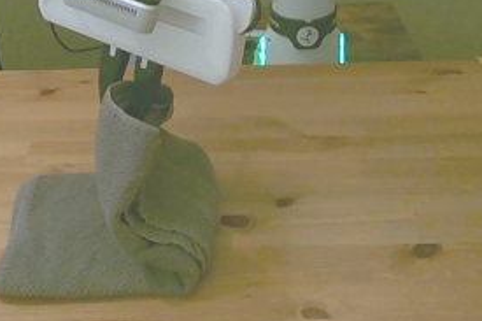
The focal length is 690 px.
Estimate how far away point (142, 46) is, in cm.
62.0
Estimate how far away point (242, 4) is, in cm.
58.4
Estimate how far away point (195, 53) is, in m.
0.600
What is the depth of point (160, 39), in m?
0.610
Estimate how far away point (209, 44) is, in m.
0.592
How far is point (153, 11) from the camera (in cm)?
60.8
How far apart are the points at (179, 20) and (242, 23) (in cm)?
5.5
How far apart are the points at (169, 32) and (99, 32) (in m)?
0.073
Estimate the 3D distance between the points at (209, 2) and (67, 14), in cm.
14.5
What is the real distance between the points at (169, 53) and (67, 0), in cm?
11.1
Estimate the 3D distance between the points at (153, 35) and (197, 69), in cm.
5.0
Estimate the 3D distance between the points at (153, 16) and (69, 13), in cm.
8.8
